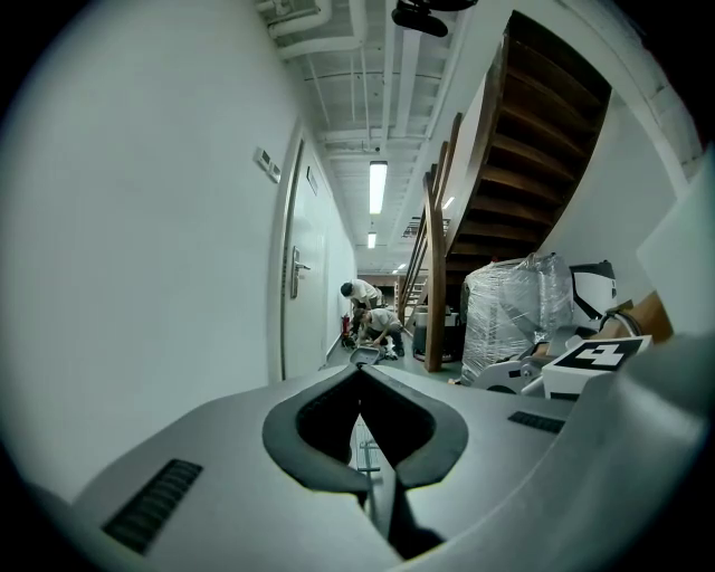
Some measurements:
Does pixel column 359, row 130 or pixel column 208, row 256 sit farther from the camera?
pixel column 359, row 130
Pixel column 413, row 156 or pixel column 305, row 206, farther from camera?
pixel column 413, row 156
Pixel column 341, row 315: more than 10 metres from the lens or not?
No
